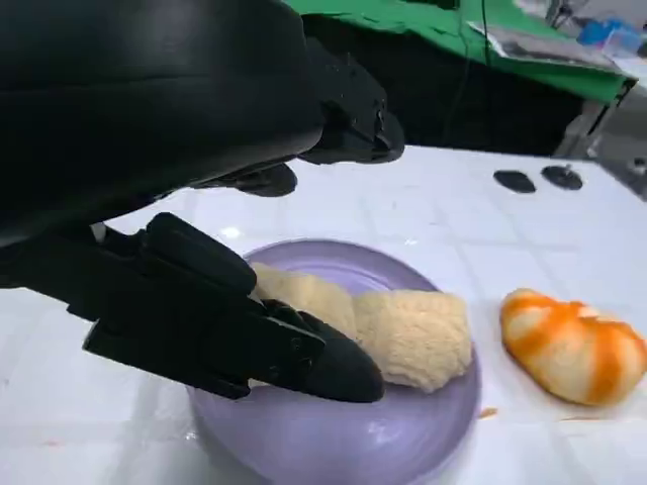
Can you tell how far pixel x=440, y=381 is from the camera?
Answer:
10.0 in
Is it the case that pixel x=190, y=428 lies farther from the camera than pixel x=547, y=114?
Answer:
no
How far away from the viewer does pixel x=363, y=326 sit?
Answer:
10.0 in
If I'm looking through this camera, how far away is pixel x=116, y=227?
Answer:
14.1 in
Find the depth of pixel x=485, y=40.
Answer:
29.5 in
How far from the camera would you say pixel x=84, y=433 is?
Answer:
8.8 in
